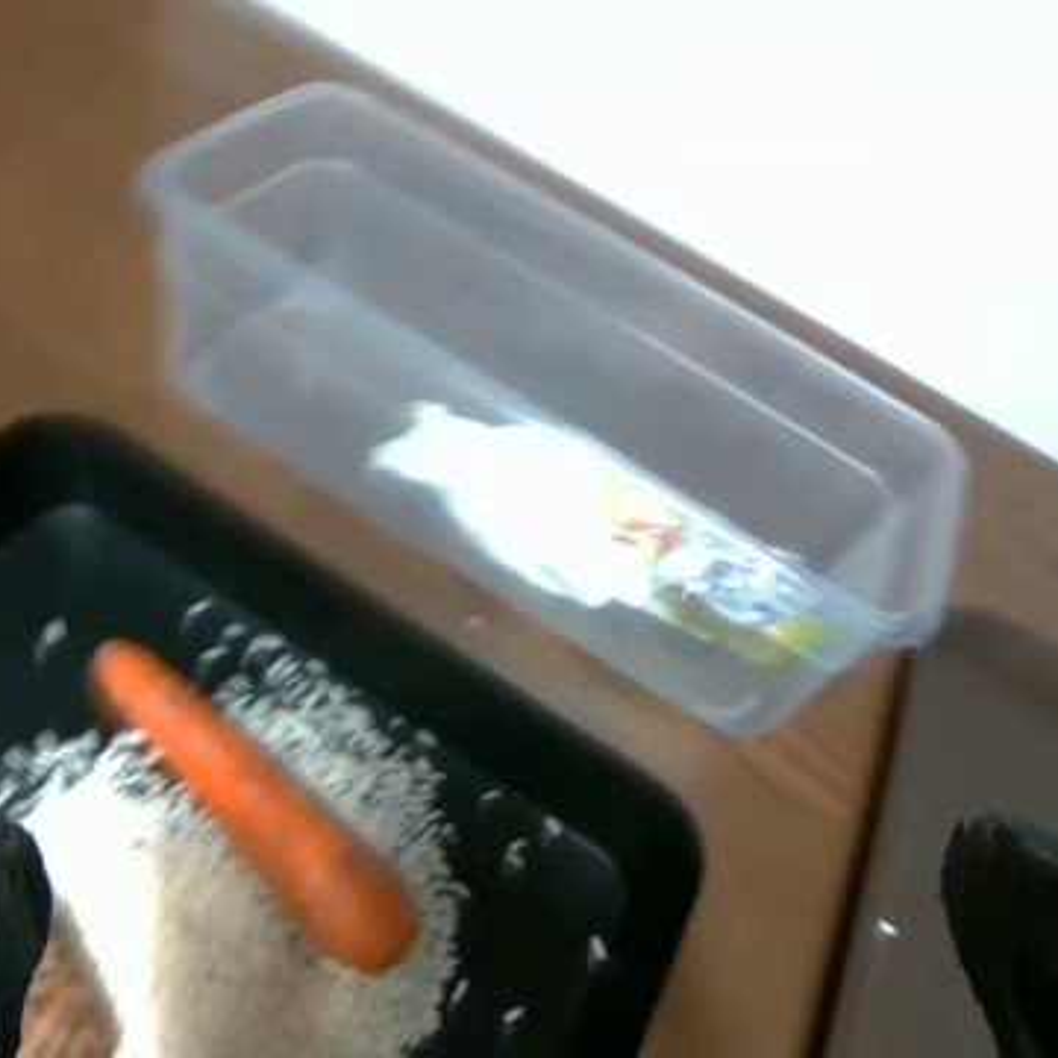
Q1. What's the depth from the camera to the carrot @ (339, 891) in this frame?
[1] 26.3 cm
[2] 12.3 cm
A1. [1]

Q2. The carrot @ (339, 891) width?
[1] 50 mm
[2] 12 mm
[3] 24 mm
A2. [3]

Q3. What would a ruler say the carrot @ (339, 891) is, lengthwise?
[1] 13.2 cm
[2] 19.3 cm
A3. [1]

